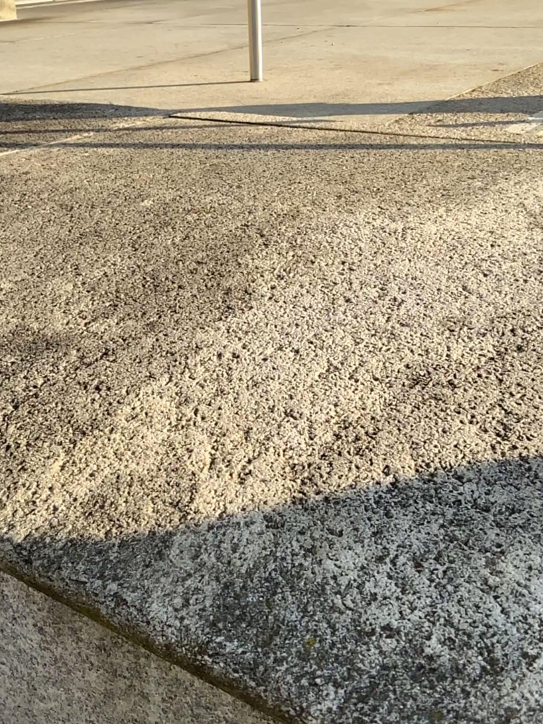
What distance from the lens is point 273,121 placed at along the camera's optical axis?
1.84m

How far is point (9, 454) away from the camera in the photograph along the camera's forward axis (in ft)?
2.22

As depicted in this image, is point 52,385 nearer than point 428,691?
No

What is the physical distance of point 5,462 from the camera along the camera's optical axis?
67 cm

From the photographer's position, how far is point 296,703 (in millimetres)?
456

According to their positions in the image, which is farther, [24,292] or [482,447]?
[24,292]

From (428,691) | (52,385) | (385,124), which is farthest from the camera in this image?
(385,124)

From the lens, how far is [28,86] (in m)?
2.56

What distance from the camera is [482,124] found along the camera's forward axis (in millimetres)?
1774

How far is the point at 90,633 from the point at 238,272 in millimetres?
447

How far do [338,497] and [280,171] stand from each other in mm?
904

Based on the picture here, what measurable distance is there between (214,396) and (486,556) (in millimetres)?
290

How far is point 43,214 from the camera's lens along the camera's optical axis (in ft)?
4.07

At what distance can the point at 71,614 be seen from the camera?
80cm

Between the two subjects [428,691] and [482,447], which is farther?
[482,447]

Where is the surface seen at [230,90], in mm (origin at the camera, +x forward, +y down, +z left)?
(2382, -783, 119)

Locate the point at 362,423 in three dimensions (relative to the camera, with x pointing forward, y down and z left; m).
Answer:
(0.68, 0.05, -0.07)

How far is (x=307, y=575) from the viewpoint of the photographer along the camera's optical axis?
0.54 meters

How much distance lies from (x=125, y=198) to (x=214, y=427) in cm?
70

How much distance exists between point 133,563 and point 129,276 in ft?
1.70

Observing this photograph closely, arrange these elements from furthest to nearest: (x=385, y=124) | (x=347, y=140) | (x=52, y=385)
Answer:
1. (x=385, y=124)
2. (x=347, y=140)
3. (x=52, y=385)

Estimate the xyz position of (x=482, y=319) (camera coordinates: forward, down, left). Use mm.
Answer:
(845, -43, -213)

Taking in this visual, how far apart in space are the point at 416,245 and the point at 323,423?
1.43 feet
